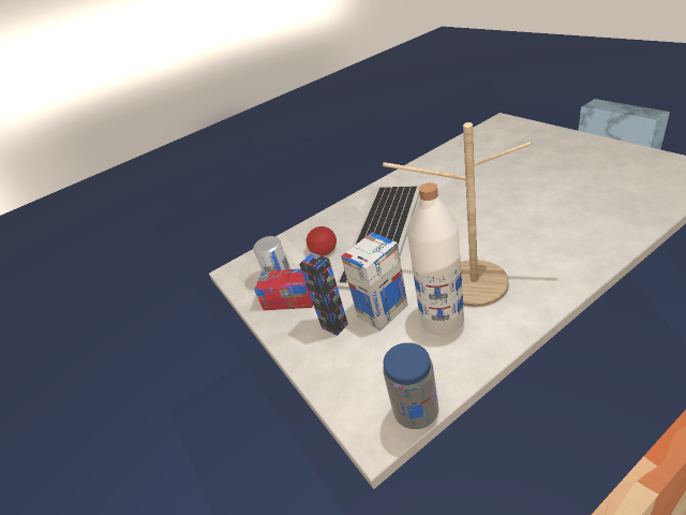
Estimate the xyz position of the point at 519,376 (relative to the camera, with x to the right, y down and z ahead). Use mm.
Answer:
(713, 479, 1821)

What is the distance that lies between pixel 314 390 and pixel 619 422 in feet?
4.328

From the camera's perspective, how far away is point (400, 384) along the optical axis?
0.677m

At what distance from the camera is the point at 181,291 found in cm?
274.4

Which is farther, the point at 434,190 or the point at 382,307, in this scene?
the point at 382,307

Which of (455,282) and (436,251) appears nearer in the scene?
(436,251)

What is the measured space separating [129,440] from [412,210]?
1.643 metres

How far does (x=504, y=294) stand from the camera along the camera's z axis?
36.56 inches

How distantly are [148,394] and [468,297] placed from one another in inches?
71.08

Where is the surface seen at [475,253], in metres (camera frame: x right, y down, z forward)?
(0.269, -0.008, 0.914)

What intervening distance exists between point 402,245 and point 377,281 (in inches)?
10.98

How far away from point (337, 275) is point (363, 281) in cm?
24.5

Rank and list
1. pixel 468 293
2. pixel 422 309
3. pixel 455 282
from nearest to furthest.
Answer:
pixel 455 282 → pixel 422 309 → pixel 468 293

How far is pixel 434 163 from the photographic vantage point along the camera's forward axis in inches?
56.02

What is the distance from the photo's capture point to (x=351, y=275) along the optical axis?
0.882 metres

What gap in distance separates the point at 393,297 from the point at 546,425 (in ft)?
3.610

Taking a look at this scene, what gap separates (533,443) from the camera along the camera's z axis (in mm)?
1602

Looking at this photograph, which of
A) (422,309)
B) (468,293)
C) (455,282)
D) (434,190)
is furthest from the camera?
(468,293)

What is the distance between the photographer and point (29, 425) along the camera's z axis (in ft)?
7.096

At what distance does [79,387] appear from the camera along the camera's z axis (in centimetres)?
228.8

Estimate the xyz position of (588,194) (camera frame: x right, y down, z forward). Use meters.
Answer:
(0.621, -0.158, 1.136)

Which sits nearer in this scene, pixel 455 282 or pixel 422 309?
pixel 455 282

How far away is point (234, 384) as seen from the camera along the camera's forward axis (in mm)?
2095
